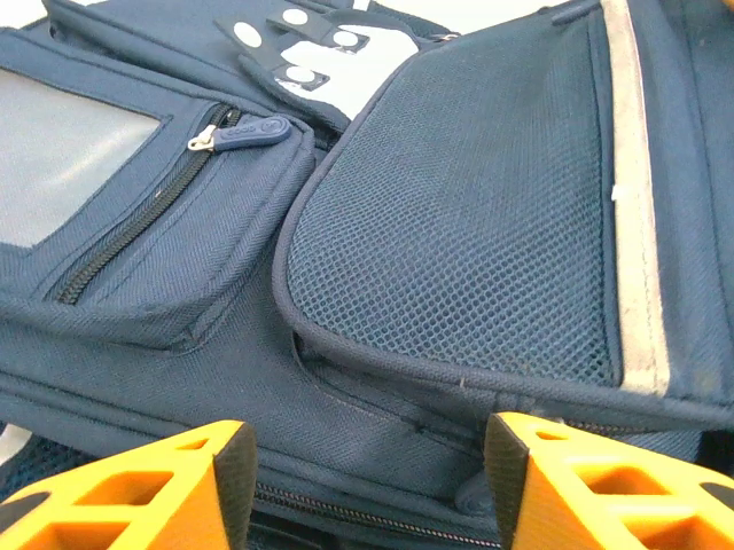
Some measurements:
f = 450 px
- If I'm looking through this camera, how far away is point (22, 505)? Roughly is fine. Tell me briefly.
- Roughly 61mm.
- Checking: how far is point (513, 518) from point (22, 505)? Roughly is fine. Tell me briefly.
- 76mm or so.
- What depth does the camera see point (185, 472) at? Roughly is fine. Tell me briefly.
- Close to 68mm.
